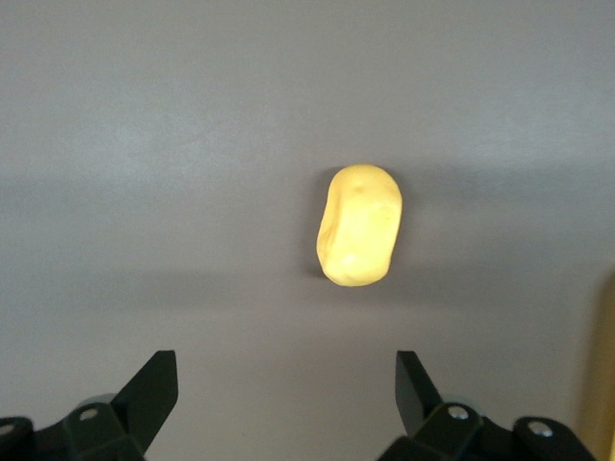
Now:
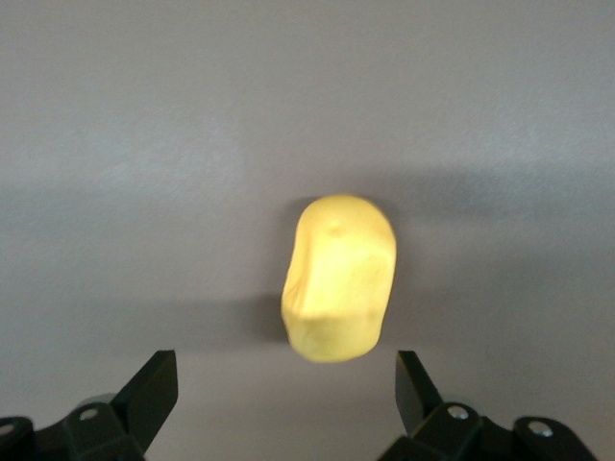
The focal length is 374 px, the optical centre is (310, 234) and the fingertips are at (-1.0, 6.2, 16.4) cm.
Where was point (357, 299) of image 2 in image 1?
[373, 237]
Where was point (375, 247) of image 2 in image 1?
[386, 200]
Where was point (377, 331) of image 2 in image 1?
[387, 263]
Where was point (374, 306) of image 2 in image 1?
[385, 243]
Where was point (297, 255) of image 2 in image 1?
[329, 207]
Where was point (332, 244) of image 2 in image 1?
[356, 198]
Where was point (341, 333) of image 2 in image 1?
[362, 263]
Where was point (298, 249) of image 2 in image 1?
[330, 202]
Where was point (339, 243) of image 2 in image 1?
[361, 197]
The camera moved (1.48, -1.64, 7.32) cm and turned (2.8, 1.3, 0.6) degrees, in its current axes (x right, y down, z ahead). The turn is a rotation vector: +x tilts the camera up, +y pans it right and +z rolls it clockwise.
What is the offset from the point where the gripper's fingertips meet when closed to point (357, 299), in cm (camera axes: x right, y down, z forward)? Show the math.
Match in image 1: (373, 237)
Lens distortion: small
With the camera's turn undone = (373, 237) rotated by (-2.8, -1.3, -0.6) degrees = (365, 255)
Parallax in y = 255 - 299 = -44 px
Pixels from centre = 255 - 234 = 21 px
Depth = (focal length × move down - pixels from centre × move ahead) / parallax = (374 × (-1.64) - 21 × 7.32) / (-44) = (-613.36 - 153.72) / (-44) = -767.08 / (-44) = 17.4 cm
Right of the camera = (x - centre x) × depth / focal length = (357 - 310) × 17.4 / 374 = 2.2 cm
Down from the camera = (y - centre y) × depth / focal length = (299 - 234) × 17.4 / 374 = 3.0 cm
From the fingertips = (right, down, depth) - fingertips = (2.2, 3.0, 17.4) - (-1.0, 6.2, 16.4) = (3.2, -3.2, 1.0) cm
Is that point where the fingertips would close? no
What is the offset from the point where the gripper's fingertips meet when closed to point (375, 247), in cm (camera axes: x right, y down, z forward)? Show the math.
Match in image 1: (386, 200)
Lens distortion: small
With the camera's turn undone = (386, 200) rotated by (-2.8, -1.3, -0.6) degrees = (377, 218)
Parallax in y = 218 - 247 = -29 px
Pixels from centre = 218 - 234 = -16 px
Depth = (focal length × move down - pixels from centre × move ahead) / parallax = (374 × (-1.64) - (-16) × 7.32) / (-29) = (-613.36 - (-117.12)) / (-29) = -496.24 / (-29) = 17.1 cm
Right of the camera = (x - centre x) × depth / focal length = (375 - 310) × 17.1 / 374 = 3.0 cm
Down from the camera = (y - centre y) × depth / focal length = (247 - 234) × 17.1 / 374 = 0.6 cm
From the fingertips = (right, down, depth) - fingertips = (3.0, 0.6, 17.1) - (-1.0, 6.2, 16.4) = (4.0, -5.6, 0.7) cm
Is that point where the fingertips would close? no
